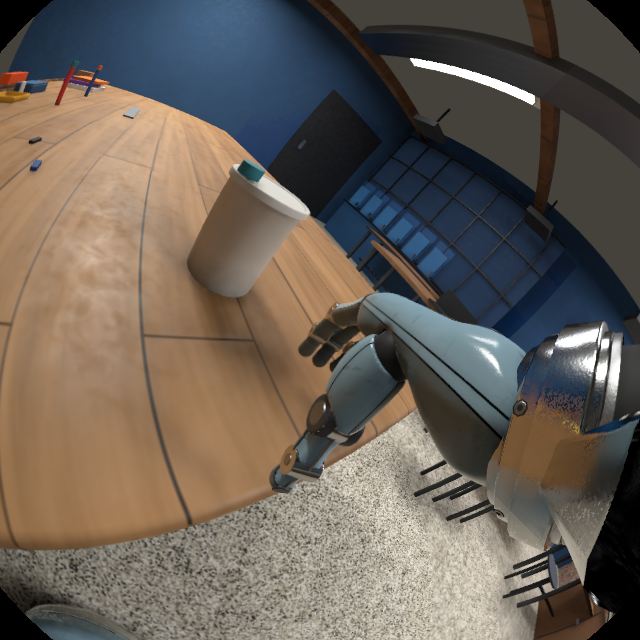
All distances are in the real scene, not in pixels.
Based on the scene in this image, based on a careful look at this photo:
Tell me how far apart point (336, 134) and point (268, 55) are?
2124 millimetres

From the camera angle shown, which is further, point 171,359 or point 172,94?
point 172,94

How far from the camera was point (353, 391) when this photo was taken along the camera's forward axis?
0.347 feet

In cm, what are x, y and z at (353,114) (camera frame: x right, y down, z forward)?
(65.8, -403.6, 375.1)

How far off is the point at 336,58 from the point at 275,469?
17.243ft

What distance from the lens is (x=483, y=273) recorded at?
3326 millimetres

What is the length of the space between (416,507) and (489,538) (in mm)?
1317

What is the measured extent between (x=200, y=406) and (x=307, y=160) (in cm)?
521.4

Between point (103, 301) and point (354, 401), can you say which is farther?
point (103, 301)

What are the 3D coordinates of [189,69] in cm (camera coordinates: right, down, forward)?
(-187.6, -360.1, 194.5)

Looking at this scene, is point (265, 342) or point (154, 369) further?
point (265, 342)

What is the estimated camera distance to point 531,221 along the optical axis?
2.452 meters

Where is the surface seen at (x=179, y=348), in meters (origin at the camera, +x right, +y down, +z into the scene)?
(-0.121, 0.025, 0.193)

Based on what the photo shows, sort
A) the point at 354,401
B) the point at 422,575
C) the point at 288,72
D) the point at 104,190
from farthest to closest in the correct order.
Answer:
the point at 288,72
the point at 422,575
the point at 104,190
the point at 354,401

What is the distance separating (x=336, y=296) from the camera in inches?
20.32

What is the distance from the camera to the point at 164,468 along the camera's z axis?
0.119 meters

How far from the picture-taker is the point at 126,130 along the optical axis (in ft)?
1.427

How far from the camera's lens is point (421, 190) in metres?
4.053

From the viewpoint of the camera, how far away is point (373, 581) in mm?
710

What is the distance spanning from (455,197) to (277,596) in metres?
5.121

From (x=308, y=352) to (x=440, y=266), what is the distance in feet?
13.785

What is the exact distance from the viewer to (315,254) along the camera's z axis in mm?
631

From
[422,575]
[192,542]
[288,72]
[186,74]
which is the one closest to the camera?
[192,542]
